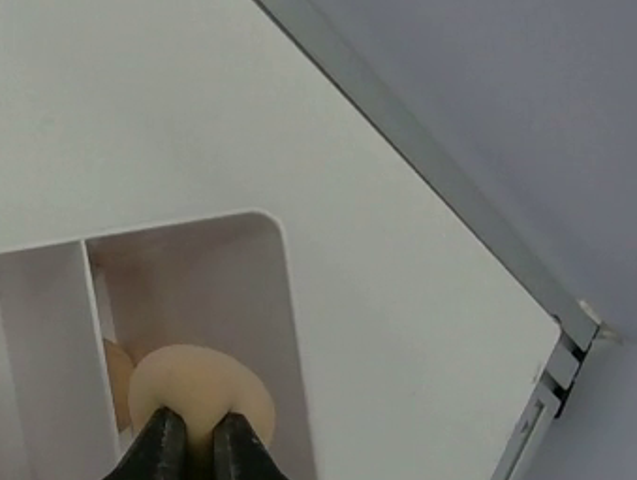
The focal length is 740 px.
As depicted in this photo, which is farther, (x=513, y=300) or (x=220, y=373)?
(x=513, y=300)

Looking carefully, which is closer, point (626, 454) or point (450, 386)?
point (450, 386)

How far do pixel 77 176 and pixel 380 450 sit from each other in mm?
202

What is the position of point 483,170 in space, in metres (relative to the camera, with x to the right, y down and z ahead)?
(0.091, -0.038, 0.443)

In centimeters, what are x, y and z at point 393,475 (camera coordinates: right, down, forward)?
(3.9, 12.1, 38.0)

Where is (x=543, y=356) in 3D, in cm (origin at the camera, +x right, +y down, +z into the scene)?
(13.0, 6.9, 45.2)

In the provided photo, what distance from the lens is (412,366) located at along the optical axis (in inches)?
15.46

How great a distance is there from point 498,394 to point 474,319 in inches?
1.82

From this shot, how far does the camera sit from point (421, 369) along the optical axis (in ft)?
1.299

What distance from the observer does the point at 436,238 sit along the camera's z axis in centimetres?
40.8

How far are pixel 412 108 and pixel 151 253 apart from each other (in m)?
0.217

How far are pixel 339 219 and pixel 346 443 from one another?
0.110 m

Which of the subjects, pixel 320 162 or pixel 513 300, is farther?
pixel 513 300

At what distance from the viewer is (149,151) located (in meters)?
0.315

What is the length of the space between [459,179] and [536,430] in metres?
0.161

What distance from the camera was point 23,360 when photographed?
250mm

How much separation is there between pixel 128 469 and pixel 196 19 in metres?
0.268

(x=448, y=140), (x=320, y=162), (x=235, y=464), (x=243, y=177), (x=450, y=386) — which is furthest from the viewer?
(x=448, y=140)

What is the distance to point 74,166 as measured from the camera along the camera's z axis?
0.295 m

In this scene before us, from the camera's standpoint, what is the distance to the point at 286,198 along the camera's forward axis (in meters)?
0.355

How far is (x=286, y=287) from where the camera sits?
19.4cm

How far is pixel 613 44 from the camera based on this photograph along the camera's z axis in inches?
13.16

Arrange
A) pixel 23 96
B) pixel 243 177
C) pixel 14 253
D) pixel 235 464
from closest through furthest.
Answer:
pixel 235 464
pixel 14 253
pixel 23 96
pixel 243 177
